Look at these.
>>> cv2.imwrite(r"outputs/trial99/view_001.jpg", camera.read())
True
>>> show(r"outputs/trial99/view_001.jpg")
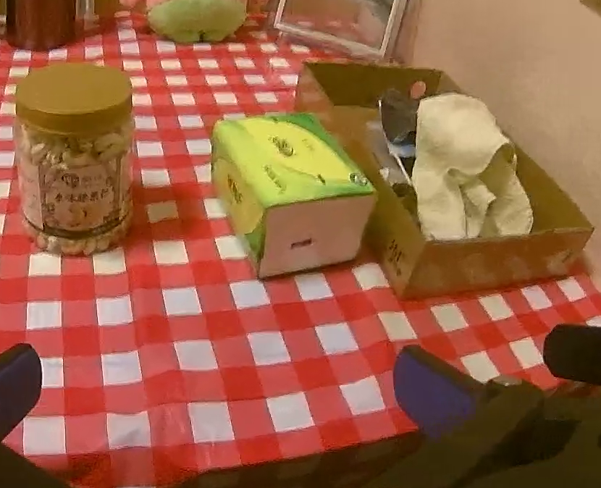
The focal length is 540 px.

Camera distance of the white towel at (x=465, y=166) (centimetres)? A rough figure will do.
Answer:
50 centimetres
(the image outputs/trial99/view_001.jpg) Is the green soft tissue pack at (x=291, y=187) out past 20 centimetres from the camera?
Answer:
yes
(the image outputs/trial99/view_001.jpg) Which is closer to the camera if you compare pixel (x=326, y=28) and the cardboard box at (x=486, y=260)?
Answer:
the cardboard box at (x=486, y=260)
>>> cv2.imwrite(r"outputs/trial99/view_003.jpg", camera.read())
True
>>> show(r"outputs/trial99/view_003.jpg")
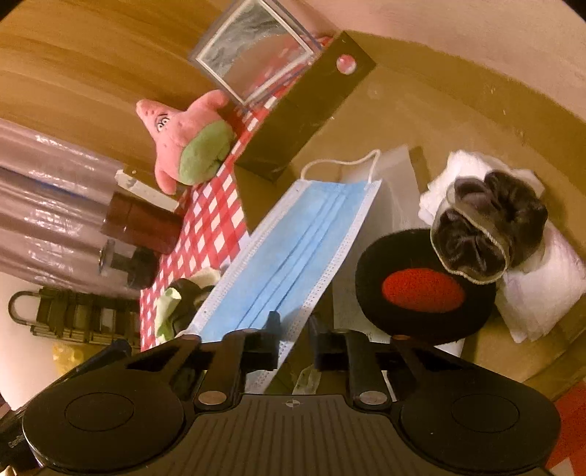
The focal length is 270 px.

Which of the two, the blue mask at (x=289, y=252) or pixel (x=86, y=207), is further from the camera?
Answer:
pixel (x=86, y=207)
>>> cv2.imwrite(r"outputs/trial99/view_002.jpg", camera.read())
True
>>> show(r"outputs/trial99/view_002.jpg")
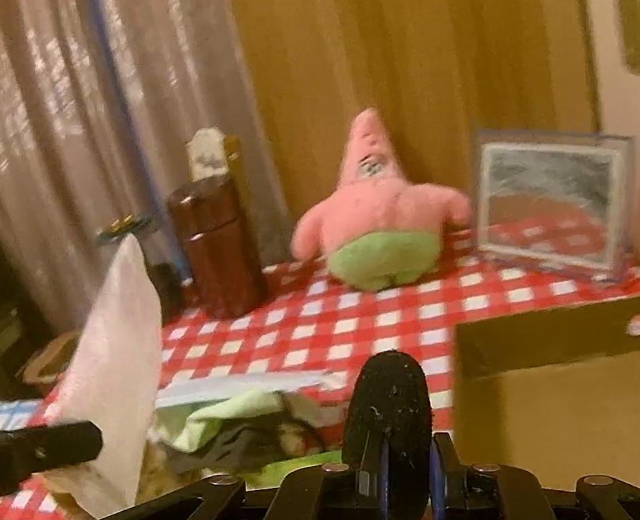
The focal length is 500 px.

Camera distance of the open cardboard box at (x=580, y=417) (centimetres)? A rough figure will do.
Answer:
37 centimetres
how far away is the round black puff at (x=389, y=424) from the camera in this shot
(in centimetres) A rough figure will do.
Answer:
12 centimetres
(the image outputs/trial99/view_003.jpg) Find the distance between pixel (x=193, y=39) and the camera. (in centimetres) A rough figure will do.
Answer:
42 centimetres
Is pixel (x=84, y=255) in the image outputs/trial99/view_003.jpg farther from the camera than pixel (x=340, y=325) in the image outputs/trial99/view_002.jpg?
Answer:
yes
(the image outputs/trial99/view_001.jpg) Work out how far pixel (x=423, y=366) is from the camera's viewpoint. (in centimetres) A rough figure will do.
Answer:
13 centimetres
